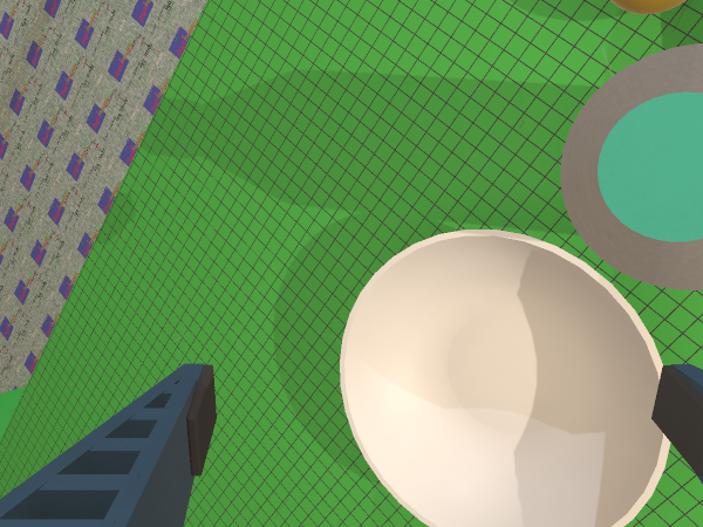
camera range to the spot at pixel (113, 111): 64.8 inches
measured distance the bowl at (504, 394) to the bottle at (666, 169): 8.7 inches
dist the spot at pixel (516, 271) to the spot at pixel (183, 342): 9.9 inches
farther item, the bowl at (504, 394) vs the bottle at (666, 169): the bowl
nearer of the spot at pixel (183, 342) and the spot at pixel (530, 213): the spot at pixel (530, 213)
